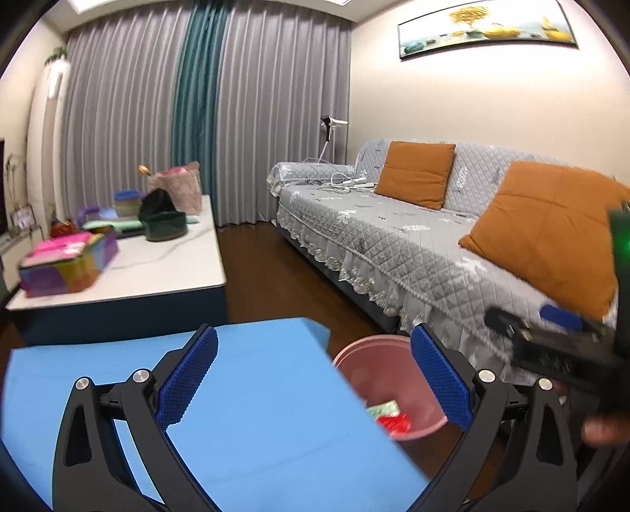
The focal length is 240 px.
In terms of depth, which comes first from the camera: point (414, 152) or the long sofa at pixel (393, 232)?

The long sofa at pixel (393, 232)

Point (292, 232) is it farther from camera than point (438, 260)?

Yes

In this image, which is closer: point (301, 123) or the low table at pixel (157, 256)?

The low table at pixel (157, 256)

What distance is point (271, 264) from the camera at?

About 1.46 m

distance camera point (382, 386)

About 0.51 m

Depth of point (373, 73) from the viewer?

About 1.71 m

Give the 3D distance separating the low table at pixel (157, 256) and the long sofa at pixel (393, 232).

About 0.67 m

